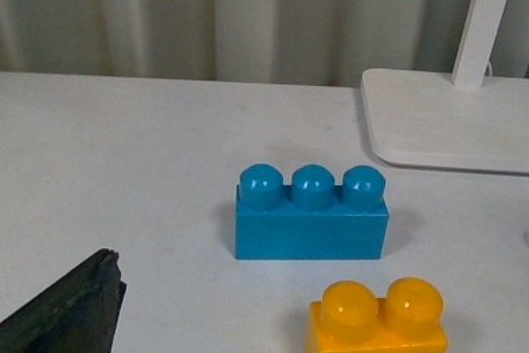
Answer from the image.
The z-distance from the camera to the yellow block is 25.5 cm.
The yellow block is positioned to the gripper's right.
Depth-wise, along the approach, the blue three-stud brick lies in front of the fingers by 19.6 cm.
